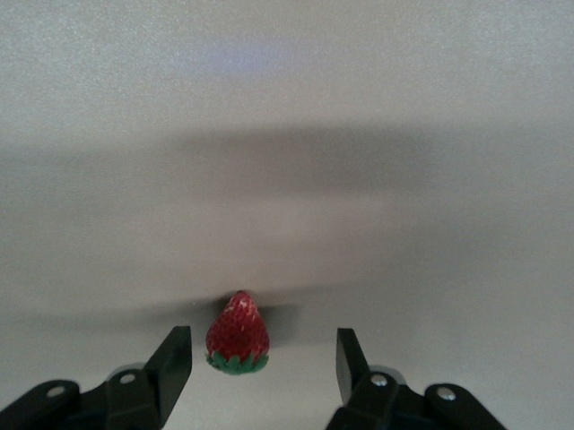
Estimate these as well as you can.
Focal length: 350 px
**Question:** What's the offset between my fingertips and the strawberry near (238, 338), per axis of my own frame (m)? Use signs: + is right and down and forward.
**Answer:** (-0.012, -0.005, -0.006)

